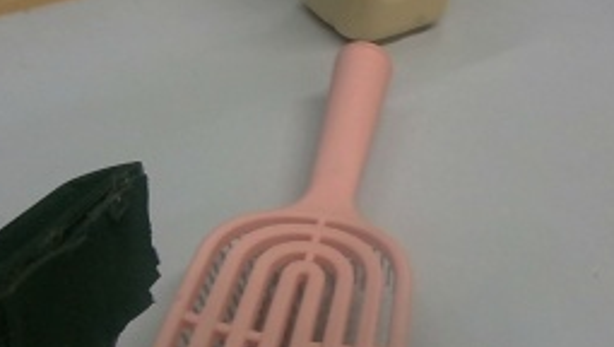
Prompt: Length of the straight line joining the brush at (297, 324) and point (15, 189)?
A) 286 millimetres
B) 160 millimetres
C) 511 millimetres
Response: B

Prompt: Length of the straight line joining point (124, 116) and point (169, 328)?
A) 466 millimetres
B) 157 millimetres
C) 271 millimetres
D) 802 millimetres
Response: B

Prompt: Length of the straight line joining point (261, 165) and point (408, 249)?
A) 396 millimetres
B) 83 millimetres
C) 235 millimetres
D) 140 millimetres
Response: B

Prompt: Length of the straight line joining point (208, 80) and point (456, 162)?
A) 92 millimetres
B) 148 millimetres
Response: B

